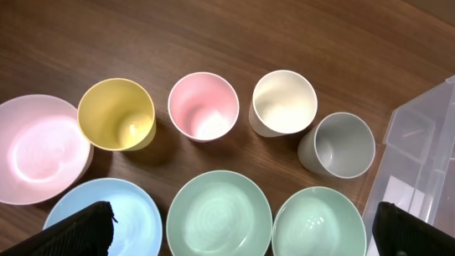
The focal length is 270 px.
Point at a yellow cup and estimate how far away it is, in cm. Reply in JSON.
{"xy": [116, 110], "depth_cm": 33.9}
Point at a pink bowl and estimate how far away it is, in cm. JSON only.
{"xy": [33, 146], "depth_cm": 33.3}
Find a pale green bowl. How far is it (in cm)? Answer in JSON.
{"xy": [219, 220], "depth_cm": 34.8}
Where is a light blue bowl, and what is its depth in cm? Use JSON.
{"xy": [136, 247], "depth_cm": 32.5}
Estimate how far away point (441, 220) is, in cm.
39.6
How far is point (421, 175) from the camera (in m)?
0.29
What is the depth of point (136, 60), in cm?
38.1
